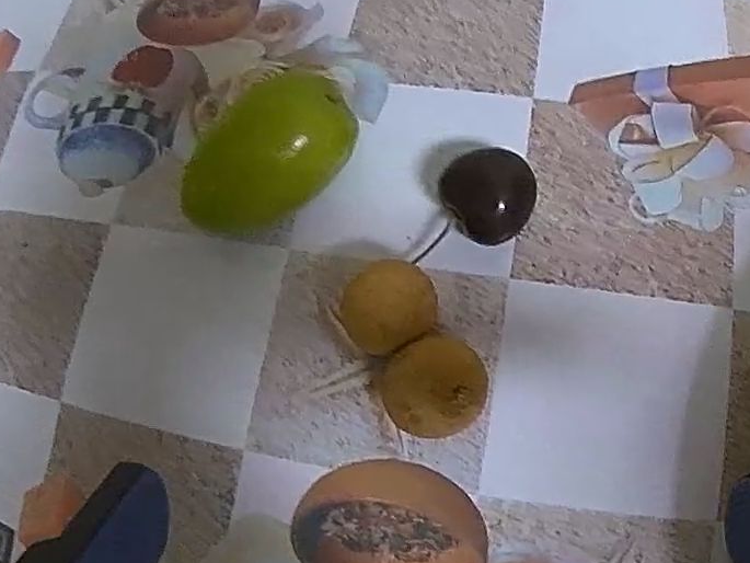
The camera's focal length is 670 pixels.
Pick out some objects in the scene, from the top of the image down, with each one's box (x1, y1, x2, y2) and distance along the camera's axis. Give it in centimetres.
1. green fruit: [181, 69, 358, 233]; 17.8 cm
2. dark cherry: [438, 147, 538, 245]; 18.1 cm
3. brown longan fruit: [337, 258, 438, 356]; 17.0 cm
4. brown longan fruit: [379, 334, 488, 439]; 16.3 cm

